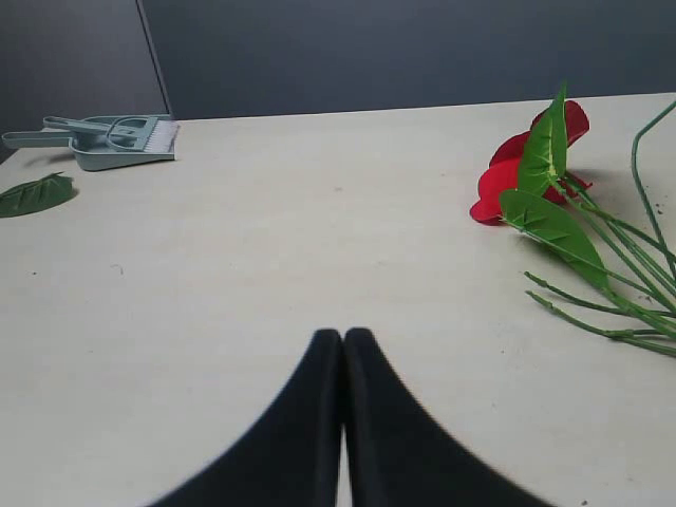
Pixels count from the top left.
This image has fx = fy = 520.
The green leaf at (531, 213) lies to the gripper's right.
Distance from the fingertips to the red flower: 0.356 m.
For the fingertips to be even with the green leaf at (531, 213), the arm must advance 0.263 m.
